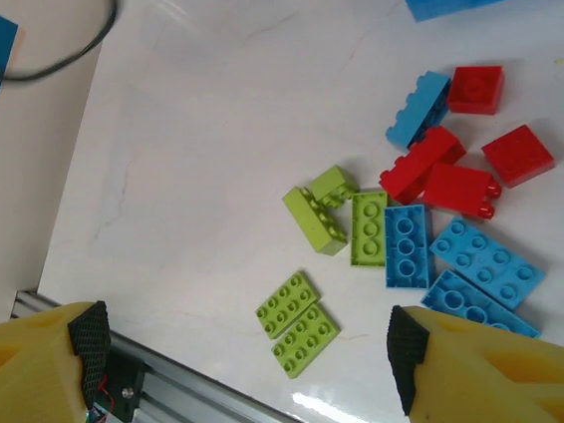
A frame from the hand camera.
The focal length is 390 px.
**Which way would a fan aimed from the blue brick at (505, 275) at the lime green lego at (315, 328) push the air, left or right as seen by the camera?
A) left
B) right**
A)

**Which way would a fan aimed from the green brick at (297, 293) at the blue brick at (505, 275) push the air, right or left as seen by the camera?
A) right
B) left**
A)

